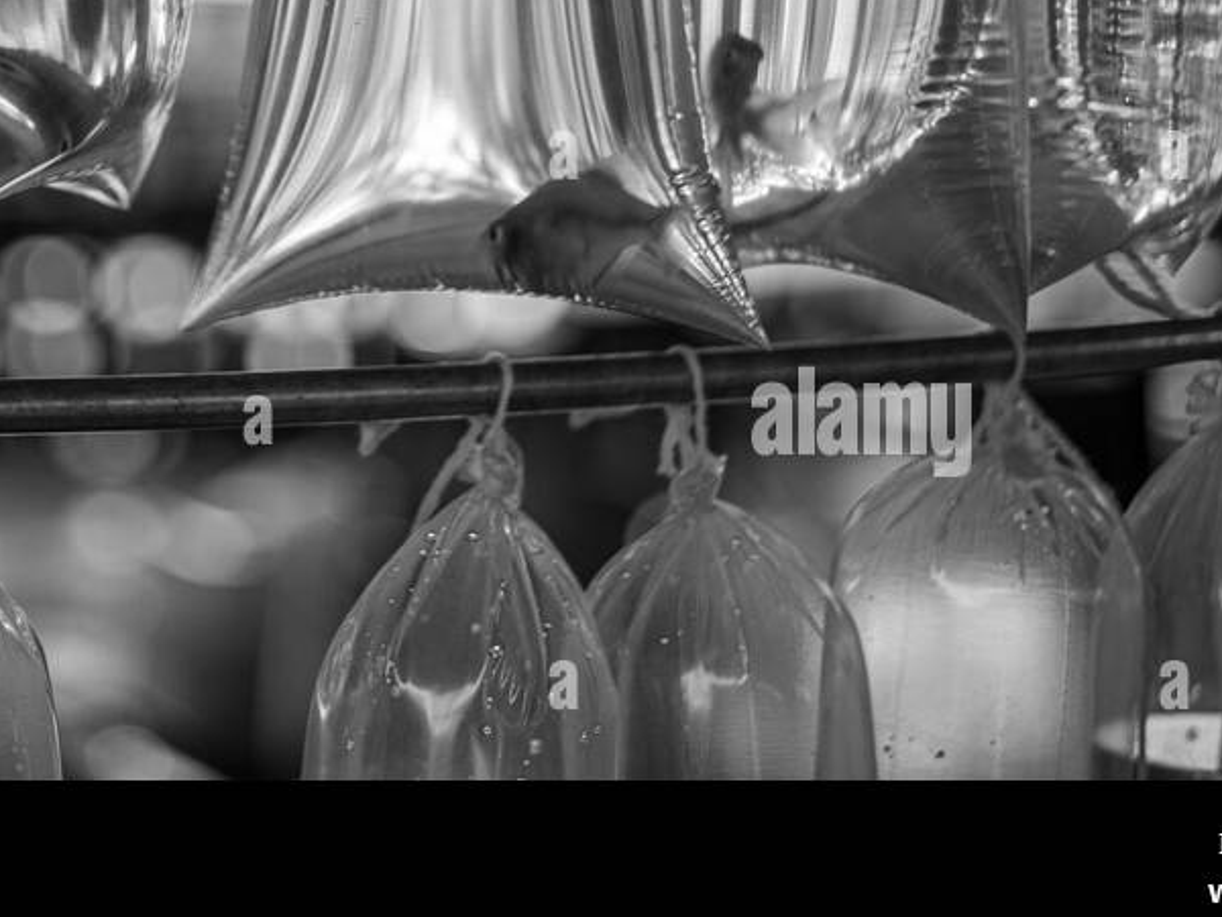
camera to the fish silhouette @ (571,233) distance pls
About 34 in.
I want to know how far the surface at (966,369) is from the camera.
About 38 in.
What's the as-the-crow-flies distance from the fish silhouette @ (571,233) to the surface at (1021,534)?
About 7 in.
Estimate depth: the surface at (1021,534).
About 38 in.
